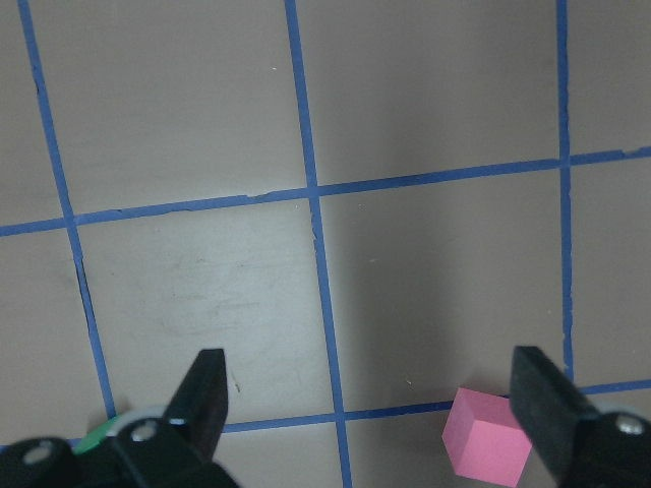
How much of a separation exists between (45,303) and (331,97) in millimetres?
347

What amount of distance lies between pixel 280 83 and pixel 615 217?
343mm

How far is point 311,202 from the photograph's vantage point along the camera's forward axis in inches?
17.88

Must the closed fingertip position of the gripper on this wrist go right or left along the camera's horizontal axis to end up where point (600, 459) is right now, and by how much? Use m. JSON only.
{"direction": "right", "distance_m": 0.037}

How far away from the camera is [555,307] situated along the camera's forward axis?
47.4 centimetres

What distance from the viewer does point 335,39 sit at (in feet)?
1.40

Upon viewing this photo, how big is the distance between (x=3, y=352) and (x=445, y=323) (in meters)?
0.45

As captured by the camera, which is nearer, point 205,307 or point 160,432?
point 160,432

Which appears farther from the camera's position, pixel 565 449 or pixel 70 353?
pixel 70 353

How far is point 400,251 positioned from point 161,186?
0.777 ft

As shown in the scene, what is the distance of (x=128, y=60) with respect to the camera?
42.9 cm

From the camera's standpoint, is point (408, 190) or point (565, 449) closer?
point (565, 449)

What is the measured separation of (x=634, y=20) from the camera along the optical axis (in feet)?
1.39

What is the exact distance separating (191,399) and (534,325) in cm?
43.6

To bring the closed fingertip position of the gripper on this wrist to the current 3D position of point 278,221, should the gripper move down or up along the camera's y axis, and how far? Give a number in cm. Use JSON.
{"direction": "up", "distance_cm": 5.9}

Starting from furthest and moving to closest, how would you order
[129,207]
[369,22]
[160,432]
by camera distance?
1. [129,207]
2. [369,22]
3. [160,432]

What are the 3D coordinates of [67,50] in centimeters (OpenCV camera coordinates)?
(-24.0, -17.3, 42.8)

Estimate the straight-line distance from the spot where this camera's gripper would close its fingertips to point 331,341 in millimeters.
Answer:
328

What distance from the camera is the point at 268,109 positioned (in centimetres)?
43.8

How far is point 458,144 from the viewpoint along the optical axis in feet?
1.46

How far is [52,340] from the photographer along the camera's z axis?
481 millimetres

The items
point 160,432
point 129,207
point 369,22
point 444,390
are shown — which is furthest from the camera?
point 444,390

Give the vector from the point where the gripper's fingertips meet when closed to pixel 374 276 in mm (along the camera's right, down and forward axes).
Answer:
(29, -6, 309)

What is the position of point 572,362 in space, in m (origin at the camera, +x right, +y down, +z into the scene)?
(0.244, 0.123, 0.485)

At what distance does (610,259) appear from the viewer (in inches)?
18.30

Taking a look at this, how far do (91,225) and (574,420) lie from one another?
458mm

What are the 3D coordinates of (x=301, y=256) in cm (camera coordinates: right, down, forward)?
(-3.1, 1.4, 46.4)
